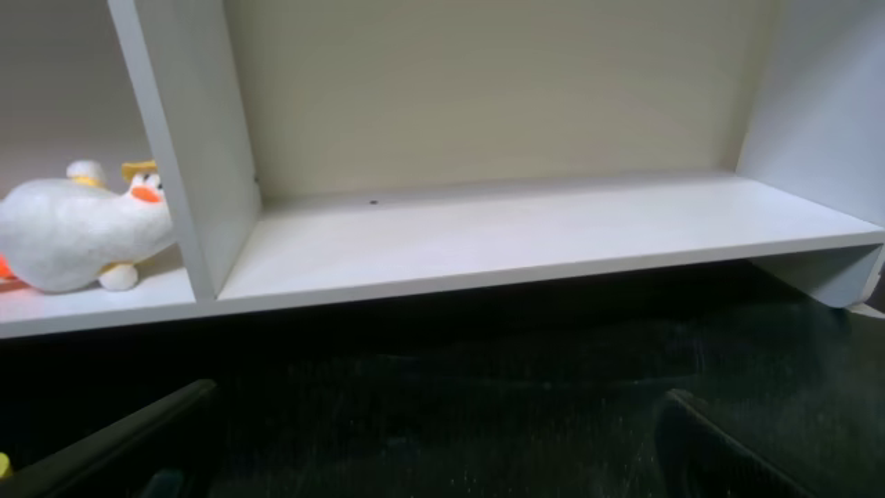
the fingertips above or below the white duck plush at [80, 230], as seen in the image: below
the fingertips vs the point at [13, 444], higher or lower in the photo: higher
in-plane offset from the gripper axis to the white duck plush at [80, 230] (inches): left 9.1; down 1.9
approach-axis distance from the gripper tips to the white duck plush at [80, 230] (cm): 18.0
